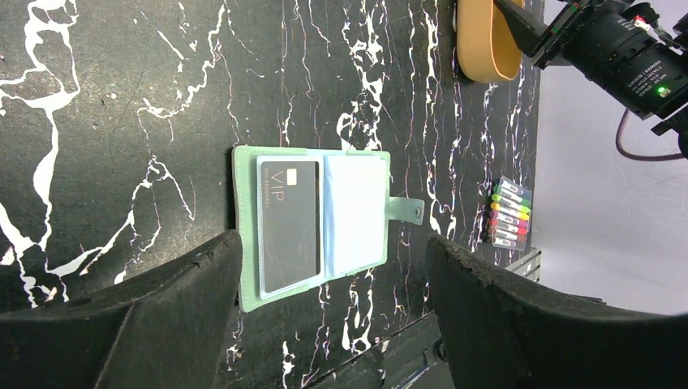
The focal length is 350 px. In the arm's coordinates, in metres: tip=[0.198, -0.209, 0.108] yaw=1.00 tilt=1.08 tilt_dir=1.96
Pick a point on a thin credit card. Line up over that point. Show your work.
Thin credit card: at (290, 185)
Spot straight below the gripper: (221, 219)
Offset right in the picture: about 0.046 m
Offset up in the picture: about 0.020 m
Picture right, in the arm's axes = (cos(yaw), sin(yaw)) = (cos(1.00), sin(1.00)) = (0.540, 0.841)
Picture up, in the arm's axes = (-sin(yaw), cos(yaw)) = (-0.841, 0.540)
Move = offset right * picture right + offset up * picture up = 0.046 * (0.540, 0.841) + 0.020 * (-0.841, 0.540) = (0.008, 0.049) m
New position = tip + move = (0.198, -0.209) + (0.008, 0.049) = (0.206, -0.160) m
Distance to move = sqrt(0.008^2 + 0.049^2) = 0.050 m
Lined up before moving (within 0.02 m)? 0.050 >= 0.02, so no
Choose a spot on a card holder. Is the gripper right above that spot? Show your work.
Card holder: at (359, 207)
Spot straight below the gripper: (221, 219)
Offset right in the picture: about 0.119 m
Offset up in the picture: about 0.000 m
Picture right, in the arm's axes = (cos(yaw), sin(yaw)) = (cos(1.00), sin(1.00)) = (0.540, 0.841)
Picture up, in the arm's axes = (-sin(yaw), cos(yaw)) = (-0.841, 0.540)
Move = offset right * picture right + offset up * picture up = 0.119 * (0.540, 0.841) + 0.000 * (-0.841, 0.540) = (0.064, 0.100) m
New position = tip + move = (0.198, -0.209) + (0.064, 0.100) = (0.262, -0.109) m
Distance to move = sqrt(0.064^2 + 0.100^2) = 0.119 m
Lined up (within 0.02 m)? 0.119 >= 0.02, so no
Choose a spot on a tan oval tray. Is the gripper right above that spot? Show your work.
Tan oval tray: at (488, 53)
Spot straight below the gripper: (221, 219)
Offset right in the picture: about 0.286 m
Offset up in the picture: about 0.158 m
Picture right, in the arm's axes = (cos(yaw), sin(yaw)) = (cos(1.00), sin(1.00)) = (0.540, 0.841)
Picture up, in the arm's axes = (-sin(yaw), cos(yaw)) = (-0.841, 0.540)
Move = offset right * picture right + offset up * picture up = 0.286 * (0.540, 0.841) + 0.158 * (-0.841, 0.540) = (0.022, 0.326) m
New position = tip + move = (0.198, -0.209) + (0.022, 0.326) = (0.220, 0.117) m
Distance to move = sqrt(0.022^2 + 0.326^2) = 0.327 m
Lined up (within 0.02 m)? 0.327 >= 0.02, so no
